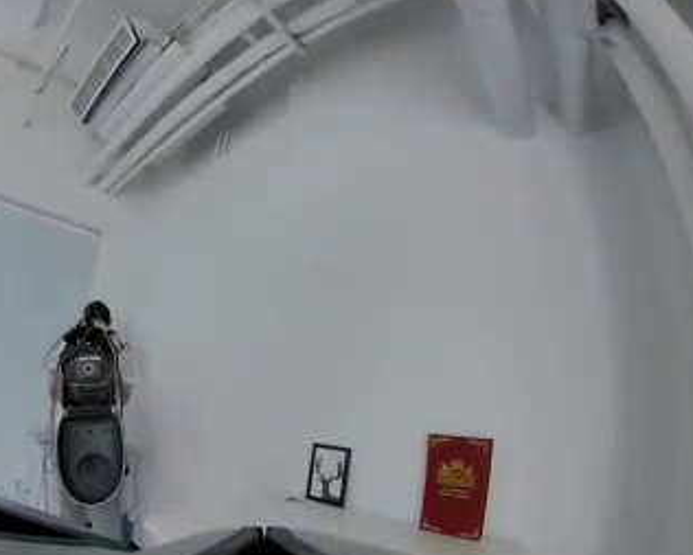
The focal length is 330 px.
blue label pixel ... not visible
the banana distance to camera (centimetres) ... not visible
